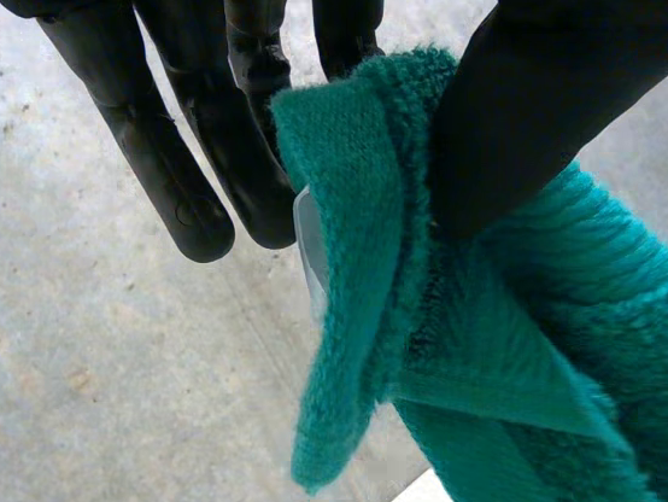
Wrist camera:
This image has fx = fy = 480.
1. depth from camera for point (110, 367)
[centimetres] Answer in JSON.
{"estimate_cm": 65.1}
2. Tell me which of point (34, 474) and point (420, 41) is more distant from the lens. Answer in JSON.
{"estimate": "point (420, 41)"}
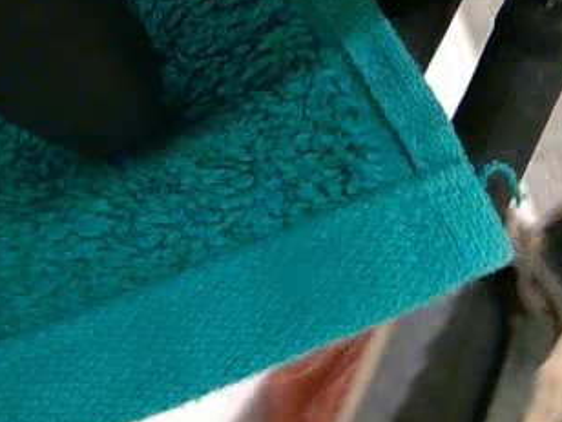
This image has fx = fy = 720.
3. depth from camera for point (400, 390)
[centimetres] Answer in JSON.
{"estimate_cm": 20.2}
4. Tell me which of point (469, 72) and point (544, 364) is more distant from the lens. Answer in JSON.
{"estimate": "point (469, 72)"}
